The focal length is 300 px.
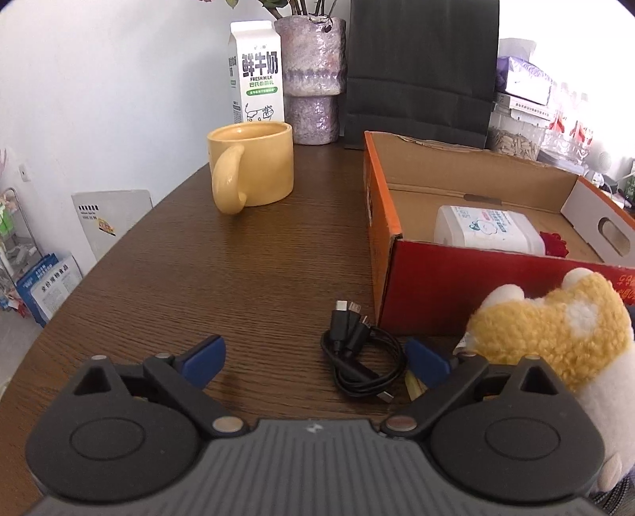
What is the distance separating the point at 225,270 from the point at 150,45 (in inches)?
26.80

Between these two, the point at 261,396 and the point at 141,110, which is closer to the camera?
the point at 261,396

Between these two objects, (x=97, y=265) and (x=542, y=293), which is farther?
(x=97, y=265)

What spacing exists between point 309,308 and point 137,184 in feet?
2.620

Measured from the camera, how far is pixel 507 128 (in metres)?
0.408

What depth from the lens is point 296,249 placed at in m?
0.252

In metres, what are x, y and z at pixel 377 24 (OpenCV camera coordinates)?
(0.100, -0.390, 0.356)

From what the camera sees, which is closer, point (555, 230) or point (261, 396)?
point (261, 396)

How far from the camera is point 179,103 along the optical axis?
1.902ft

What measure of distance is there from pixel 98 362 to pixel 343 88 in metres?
0.515

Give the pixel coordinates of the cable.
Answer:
[361,353]

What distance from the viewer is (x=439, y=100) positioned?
41.1 centimetres

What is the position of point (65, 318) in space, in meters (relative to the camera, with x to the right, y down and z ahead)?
(-0.210, 0.045, 0.180)

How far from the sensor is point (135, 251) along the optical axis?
0.834 ft

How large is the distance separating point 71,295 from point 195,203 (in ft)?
0.588

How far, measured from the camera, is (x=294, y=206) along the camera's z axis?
31.2 cm

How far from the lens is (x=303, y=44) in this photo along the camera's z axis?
0.381 meters

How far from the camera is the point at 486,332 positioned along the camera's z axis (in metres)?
0.116
